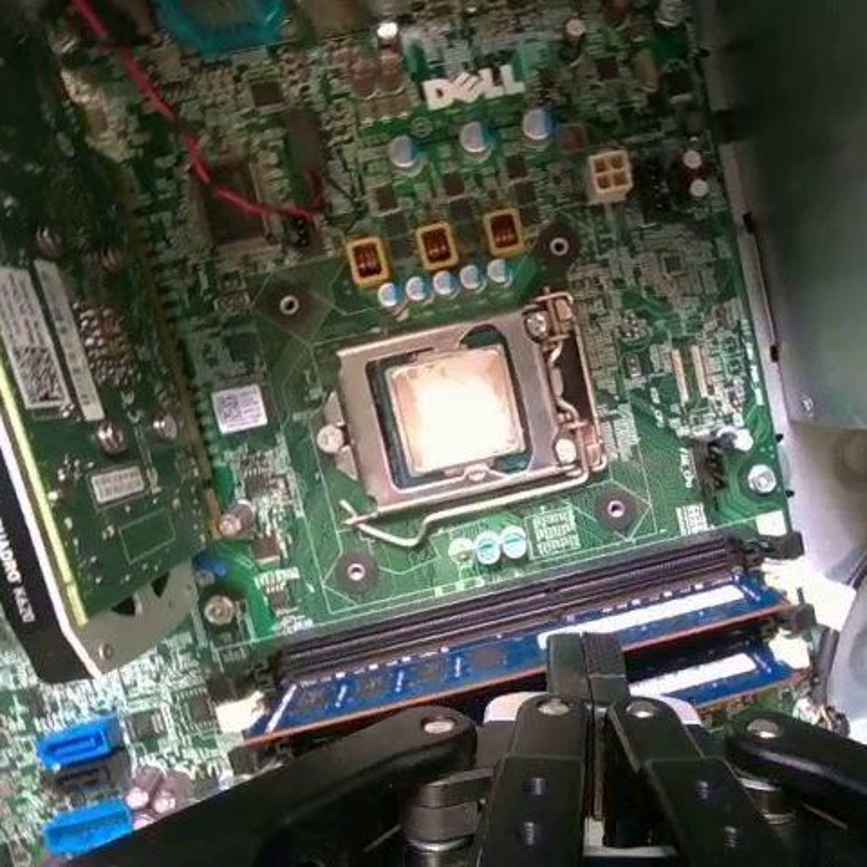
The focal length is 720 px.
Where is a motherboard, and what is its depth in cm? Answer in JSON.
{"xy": [354, 297], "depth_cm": 19.3}
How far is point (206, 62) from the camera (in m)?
0.185
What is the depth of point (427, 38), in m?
0.189
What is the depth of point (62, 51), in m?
0.180
